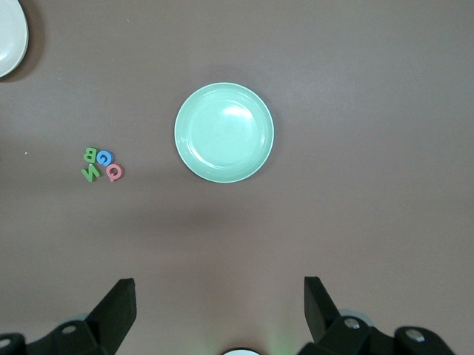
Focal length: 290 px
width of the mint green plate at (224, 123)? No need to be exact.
~8 in
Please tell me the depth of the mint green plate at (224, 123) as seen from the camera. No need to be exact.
~23 in
